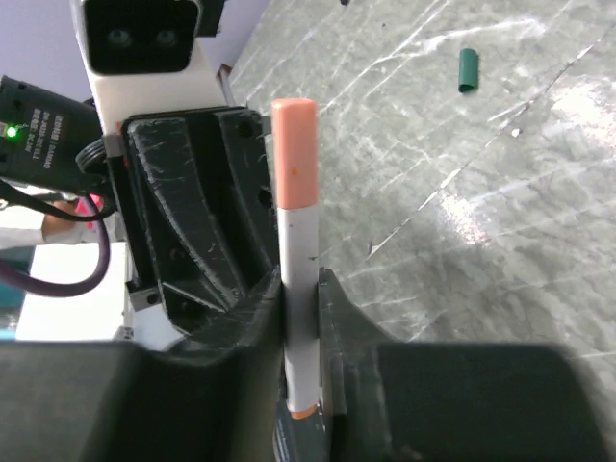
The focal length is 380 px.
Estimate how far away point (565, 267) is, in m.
0.208
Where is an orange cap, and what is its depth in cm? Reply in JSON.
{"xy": [294, 155], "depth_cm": 10.6}
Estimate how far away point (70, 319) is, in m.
2.243
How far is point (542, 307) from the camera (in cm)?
21.2
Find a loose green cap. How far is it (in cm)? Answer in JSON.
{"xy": [467, 70], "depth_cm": 27.5}
